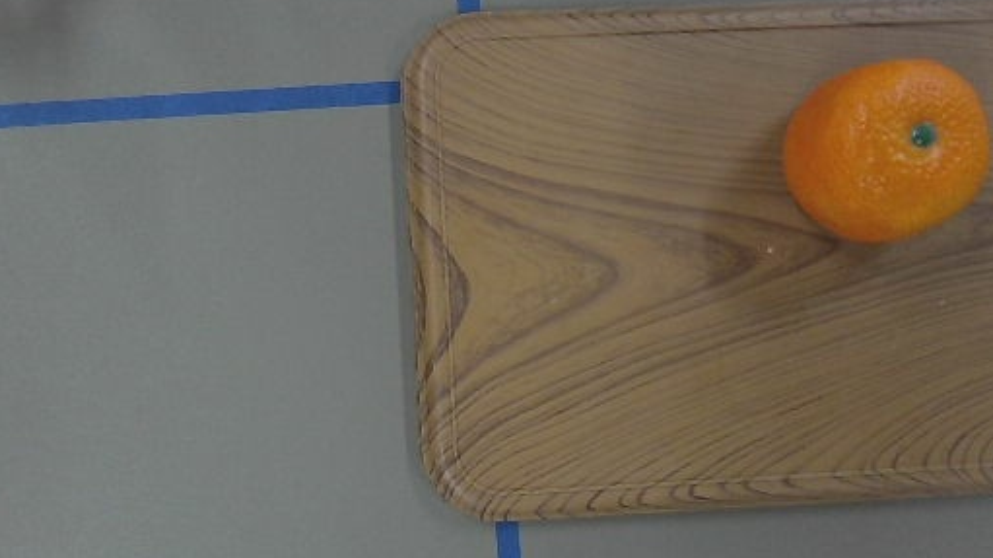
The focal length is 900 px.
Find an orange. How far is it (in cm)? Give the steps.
Location: (885, 146)
Edge pixels: (869, 64), (904, 237)
Apparent span = sqrt((904 - 869)^2 + (237 - 64)^2) = 177 px
Physical span ≈ 6.7 cm
Depth = focal length * physical span / apparent span = 900 * 6.7 / 177 = 34.1 cm
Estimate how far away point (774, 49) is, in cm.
38.3
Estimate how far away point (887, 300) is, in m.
0.380
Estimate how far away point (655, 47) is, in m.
0.382
